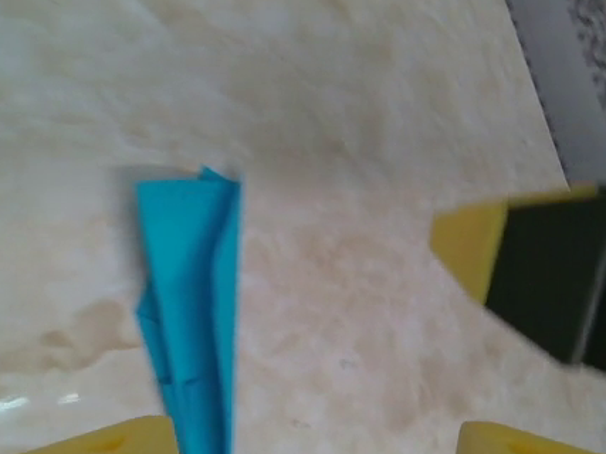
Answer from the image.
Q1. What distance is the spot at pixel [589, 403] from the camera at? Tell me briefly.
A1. From where the picture was taken, the spot at pixel [589, 403] is about 54.7 centimetres away.

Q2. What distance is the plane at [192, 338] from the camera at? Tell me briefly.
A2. From where the picture was taken, the plane at [192, 338] is about 27.8 centimetres away.

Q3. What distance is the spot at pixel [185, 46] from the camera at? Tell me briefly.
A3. From where the picture was taken, the spot at pixel [185, 46] is about 33.4 centimetres away.

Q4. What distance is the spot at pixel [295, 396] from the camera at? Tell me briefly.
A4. From where the picture was taken, the spot at pixel [295, 396] is about 31.7 centimetres away.

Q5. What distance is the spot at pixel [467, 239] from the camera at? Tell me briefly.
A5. From where the picture was taken, the spot at pixel [467, 239] is about 17.5 centimetres away.

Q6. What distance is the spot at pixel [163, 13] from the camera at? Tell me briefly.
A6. From where the picture was taken, the spot at pixel [163, 13] is about 33.0 centimetres away.

